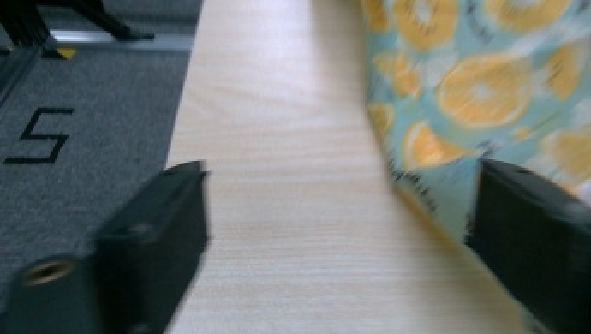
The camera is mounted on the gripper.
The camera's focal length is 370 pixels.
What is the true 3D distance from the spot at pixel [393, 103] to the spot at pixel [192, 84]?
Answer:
122 millimetres
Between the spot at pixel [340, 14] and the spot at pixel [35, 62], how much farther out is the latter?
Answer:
904 millimetres
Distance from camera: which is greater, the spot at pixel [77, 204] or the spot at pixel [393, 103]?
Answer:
The spot at pixel [77, 204]
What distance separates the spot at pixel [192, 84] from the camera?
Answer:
229 millimetres
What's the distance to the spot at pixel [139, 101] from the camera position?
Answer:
1125 millimetres
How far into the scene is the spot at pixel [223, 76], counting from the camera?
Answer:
236 millimetres
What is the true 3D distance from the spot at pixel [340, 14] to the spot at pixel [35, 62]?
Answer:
1265 millimetres
